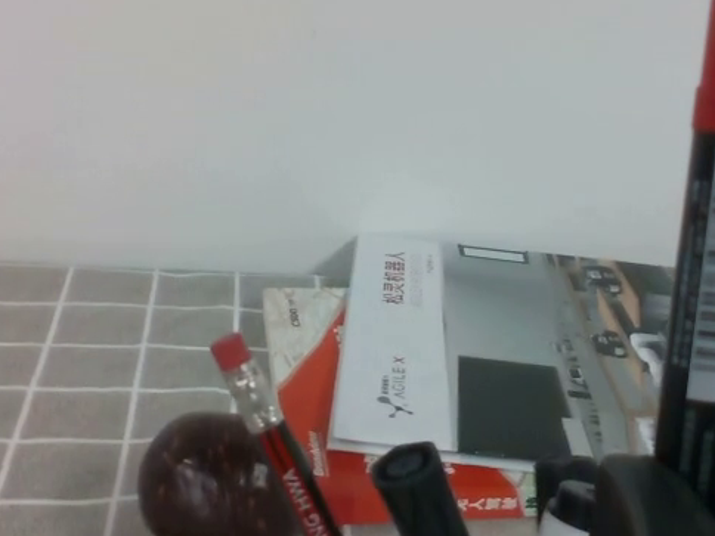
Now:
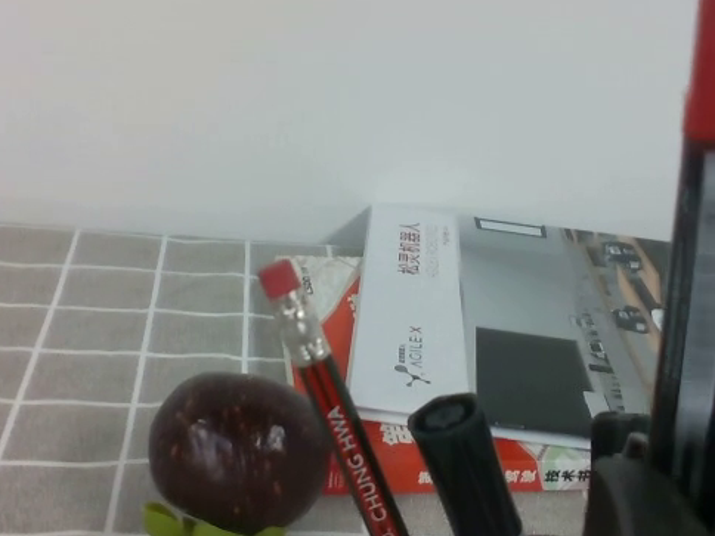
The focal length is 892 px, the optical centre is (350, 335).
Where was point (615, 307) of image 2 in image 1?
[594, 332]
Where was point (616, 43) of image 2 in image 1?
[590, 75]
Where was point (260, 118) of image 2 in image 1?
[246, 155]
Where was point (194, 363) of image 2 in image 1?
[185, 398]
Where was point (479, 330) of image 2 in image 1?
[461, 358]
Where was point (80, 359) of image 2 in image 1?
[74, 397]
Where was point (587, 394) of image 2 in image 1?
[565, 421]
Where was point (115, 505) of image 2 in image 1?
out of view
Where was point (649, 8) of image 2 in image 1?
[620, 40]
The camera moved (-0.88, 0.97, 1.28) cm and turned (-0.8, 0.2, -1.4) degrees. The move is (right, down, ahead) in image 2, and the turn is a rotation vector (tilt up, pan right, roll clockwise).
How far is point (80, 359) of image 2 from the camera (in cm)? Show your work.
In image 1: (74, 397)
Lens distortion: small
With the camera's turn undone = (74, 397) rotated by (0.8, -0.2, 1.4) degrees = (70, 378)
Shift in y = 378 - 359 = 19 px
Pixels from centre = 378 - 335 = 43 px
Depth = (focal length * move down - pixels from centre * move ahead) / shift = (892 * 0.97 - 43 * 1.28) / 19 = (865.24 - 55.04) / 19 = 810.2 / 19 = 42.6 cm
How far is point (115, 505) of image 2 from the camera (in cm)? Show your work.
In image 1: out of view, so can't triangulate
Depth by eye: about 34.6 cm
